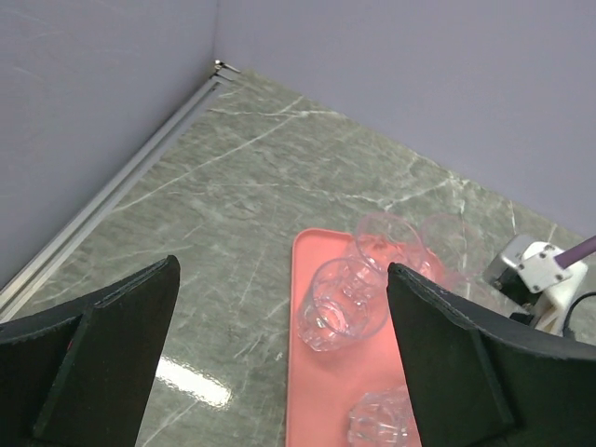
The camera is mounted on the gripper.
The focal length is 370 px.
[request] For the log: distance between the surface at (453, 239) and the surface at (144, 264)?
[reply] 44.2cm.
[request] Farther one, the surface at (322, 294) or the surface at (495, 193)?
[reply] The surface at (495, 193).
[request] What's the depth of the surface at (551, 119) in this frame?
[reply] 53.1cm.
[request] The surface at (144, 264) is it farther from camera than the surface at (453, 239)?
[reply] Nope.
